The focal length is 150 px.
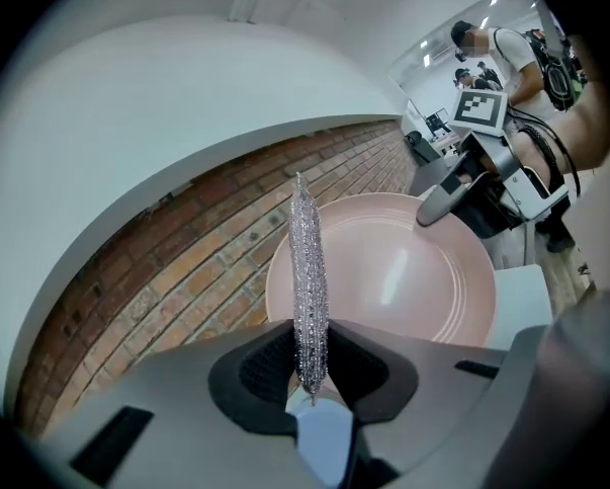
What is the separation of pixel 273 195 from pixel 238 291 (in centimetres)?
31.8

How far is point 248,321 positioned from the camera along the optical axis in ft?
1.254

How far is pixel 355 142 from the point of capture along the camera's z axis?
0.857 meters

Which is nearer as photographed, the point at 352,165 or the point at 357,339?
the point at 357,339

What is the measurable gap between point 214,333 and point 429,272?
47.2 cm

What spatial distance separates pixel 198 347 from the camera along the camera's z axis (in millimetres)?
55

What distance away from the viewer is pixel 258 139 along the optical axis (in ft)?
1.306

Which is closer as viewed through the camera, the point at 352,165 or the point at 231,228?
the point at 231,228

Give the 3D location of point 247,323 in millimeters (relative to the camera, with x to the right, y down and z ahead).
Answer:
(-158, 216, 379)

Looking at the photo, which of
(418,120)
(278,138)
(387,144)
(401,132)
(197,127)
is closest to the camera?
(197,127)

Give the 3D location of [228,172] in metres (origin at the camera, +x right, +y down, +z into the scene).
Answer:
(-0.243, -0.226, 0.429)

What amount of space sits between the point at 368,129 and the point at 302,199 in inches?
56.18

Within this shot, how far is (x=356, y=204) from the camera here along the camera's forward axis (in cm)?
22.4

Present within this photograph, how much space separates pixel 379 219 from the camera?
0.212 m

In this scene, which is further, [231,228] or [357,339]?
[231,228]

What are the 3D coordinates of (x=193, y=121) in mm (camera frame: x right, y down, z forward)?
(-261, -284, 252)

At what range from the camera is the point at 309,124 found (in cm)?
50.9

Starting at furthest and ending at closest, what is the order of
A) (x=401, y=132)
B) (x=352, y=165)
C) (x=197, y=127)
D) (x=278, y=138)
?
(x=401, y=132)
(x=352, y=165)
(x=278, y=138)
(x=197, y=127)

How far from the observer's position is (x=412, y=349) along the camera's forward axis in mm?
54

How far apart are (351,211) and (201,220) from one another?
15.11 inches

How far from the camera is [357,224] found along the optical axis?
0.706 ft

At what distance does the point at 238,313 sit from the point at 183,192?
367 millimetres

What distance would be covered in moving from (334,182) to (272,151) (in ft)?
0.981
